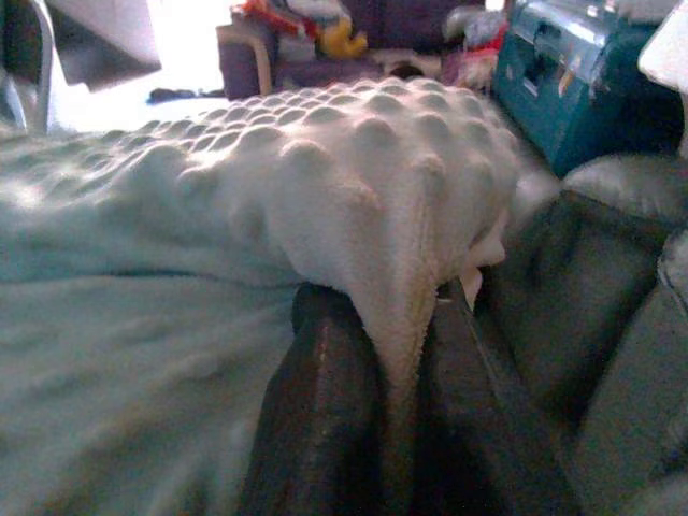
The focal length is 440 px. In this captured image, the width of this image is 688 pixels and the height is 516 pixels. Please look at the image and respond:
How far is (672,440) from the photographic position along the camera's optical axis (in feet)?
1.554

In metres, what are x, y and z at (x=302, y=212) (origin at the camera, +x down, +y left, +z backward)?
(-0.008, 0.008, -0.080)

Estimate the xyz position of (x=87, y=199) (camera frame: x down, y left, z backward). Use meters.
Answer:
(-0.015, 0.068, -0.113)

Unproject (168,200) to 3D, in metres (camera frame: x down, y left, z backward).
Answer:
(-0.013, 0.043, -0.105)

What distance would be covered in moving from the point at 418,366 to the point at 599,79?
800 millimetres

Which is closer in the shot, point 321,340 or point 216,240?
point 321,340

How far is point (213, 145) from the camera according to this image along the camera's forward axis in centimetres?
12.0

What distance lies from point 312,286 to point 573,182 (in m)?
0.716

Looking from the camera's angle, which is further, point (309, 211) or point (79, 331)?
point (79, 331)

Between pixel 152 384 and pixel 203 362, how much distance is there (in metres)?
0.011

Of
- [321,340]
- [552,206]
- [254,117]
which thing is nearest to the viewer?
[321,340]

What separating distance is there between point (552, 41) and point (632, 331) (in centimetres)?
59.3

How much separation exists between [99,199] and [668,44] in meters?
0.729

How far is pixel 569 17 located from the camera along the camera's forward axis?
2.706 feet

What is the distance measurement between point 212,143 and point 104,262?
4.3 centimetres

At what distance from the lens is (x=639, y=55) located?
665 mm

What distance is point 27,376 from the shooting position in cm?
9.0

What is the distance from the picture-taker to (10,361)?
9.3 cm

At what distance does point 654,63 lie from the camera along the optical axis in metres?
0.589

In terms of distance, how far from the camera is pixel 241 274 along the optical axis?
0.103 metres

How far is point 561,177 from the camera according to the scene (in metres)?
0.805

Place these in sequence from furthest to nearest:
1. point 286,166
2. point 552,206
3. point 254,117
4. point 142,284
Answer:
point 552,206 > point 254,117 > point 142,284 > point 286,166

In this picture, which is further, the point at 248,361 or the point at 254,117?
the point at 254,117
